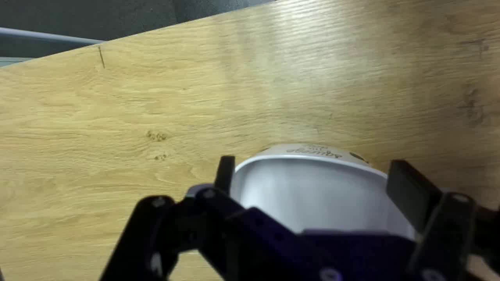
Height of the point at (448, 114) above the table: 0.000 m.
